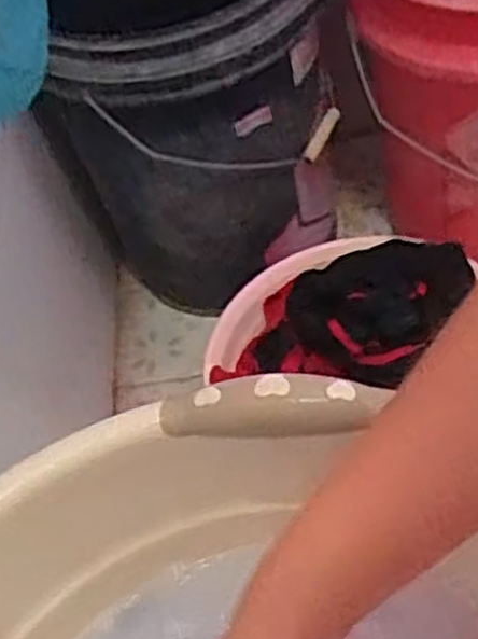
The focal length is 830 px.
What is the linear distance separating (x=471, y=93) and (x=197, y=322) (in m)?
0.44

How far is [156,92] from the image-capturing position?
0.81 metres

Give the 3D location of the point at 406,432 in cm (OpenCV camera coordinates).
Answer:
(6.2, 4.2, 29.9)

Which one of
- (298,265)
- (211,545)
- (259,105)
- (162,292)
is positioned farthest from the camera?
(162,292)

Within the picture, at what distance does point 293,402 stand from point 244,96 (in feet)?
1.61

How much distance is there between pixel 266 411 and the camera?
415mm

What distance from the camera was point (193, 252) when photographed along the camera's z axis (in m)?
0.99

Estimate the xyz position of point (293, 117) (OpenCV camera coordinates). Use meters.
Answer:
(0.059, -0.203, 0.910)

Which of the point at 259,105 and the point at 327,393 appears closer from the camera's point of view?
the point at 327,393

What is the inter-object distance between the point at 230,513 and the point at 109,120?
48.0cm

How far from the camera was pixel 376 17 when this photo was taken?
2.705 ft

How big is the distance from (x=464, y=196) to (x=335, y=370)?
0.26 metres

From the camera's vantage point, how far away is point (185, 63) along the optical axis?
2.600 feet

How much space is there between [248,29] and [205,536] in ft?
1.64

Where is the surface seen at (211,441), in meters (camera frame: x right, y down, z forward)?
(-0.014, 0.064, 0.429)

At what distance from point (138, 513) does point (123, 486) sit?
0.02m

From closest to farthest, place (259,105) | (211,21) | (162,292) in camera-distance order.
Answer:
(211,21), (259,105), (162,292)

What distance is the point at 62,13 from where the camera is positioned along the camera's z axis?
39.31 inches

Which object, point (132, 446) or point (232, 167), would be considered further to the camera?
point (232, 167)

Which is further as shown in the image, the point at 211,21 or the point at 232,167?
the point at 232,167

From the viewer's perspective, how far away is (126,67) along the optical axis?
0.80 metres

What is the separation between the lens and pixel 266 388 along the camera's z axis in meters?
0.41

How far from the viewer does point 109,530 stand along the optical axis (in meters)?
0.45
